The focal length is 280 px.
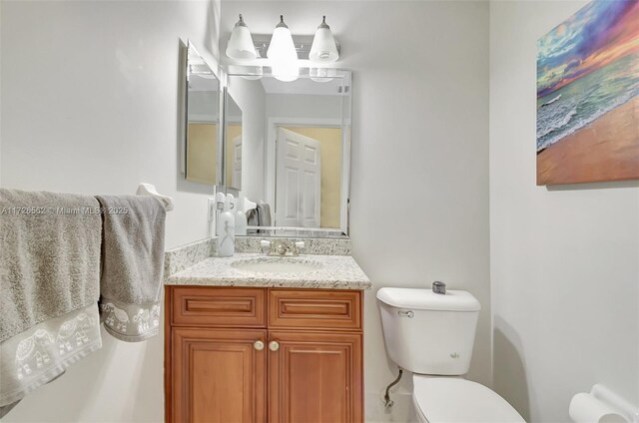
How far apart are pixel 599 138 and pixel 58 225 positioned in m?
1.48

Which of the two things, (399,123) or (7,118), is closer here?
(7,118)

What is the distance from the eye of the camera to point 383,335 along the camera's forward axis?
1498mm

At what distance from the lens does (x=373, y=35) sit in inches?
61.2

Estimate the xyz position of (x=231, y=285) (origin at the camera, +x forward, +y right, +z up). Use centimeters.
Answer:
(103, -33, -28)

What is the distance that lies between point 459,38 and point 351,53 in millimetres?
602

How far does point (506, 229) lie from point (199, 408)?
158cm

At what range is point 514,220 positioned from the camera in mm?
1353

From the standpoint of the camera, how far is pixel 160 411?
3.28 ft

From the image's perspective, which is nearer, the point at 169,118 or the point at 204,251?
the point at 169,118

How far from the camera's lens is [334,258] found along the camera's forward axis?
148 cm

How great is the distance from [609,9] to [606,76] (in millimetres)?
209

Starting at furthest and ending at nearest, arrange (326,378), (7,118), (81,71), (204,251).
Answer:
(204,251) → (326,378) → (81,71) → (7,118)

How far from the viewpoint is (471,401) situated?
106 cm

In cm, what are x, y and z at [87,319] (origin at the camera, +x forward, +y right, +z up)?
(54, -45, -21)

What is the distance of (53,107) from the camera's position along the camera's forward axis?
0.61 metres

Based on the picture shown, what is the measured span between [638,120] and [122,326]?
147cm

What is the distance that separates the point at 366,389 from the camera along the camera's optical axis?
4.95 ft

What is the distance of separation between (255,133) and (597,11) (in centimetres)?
147

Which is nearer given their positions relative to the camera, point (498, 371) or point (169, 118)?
point (169, 118)

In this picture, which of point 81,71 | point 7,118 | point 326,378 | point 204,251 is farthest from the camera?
point 204,251

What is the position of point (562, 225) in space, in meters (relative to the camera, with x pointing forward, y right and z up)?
(1.08, 0.95, -0.06)

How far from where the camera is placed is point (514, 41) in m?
1.34
